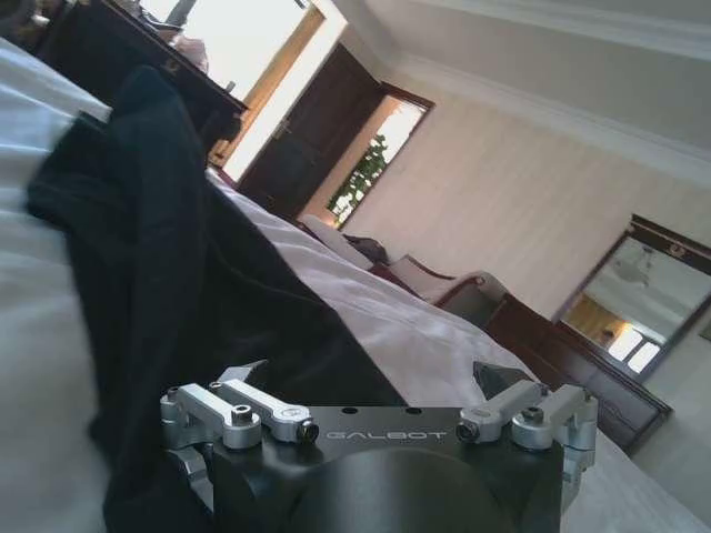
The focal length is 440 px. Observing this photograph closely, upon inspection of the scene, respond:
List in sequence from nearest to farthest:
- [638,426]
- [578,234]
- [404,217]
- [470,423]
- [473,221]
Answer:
1. [470,423]
2. [638,426]
3. [578,234]
4. [473,221]
5. [404,217]

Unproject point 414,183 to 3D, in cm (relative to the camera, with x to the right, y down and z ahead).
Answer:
(66.0, -88.2, 448.6)

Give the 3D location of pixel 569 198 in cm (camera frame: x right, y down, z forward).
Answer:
(178.8, -58.3, 354.5)

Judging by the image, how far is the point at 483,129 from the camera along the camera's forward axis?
4.221 m

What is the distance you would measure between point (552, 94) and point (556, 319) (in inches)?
77.07

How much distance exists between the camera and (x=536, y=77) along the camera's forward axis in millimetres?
3683

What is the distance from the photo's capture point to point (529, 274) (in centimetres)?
353.5

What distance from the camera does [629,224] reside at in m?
3.159

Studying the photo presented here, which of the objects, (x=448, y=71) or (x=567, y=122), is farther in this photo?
(x=448, y=71)

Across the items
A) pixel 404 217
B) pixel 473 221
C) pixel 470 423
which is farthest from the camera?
pixel 404 217

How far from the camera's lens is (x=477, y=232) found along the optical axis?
3917 millimetres

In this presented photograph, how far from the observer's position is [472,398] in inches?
21.34

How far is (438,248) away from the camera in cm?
409.4

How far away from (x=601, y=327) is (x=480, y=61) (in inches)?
103.79

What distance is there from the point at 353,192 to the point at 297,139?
0.881 metres

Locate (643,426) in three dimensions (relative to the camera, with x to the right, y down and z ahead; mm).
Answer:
(1644, 886, 2421)

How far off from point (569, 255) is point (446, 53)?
8.027ft

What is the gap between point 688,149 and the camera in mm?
3139

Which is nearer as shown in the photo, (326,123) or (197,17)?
(197,17)

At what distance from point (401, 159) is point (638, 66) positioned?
2.329 m

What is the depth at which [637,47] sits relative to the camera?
263.7cm

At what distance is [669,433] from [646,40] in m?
2.427
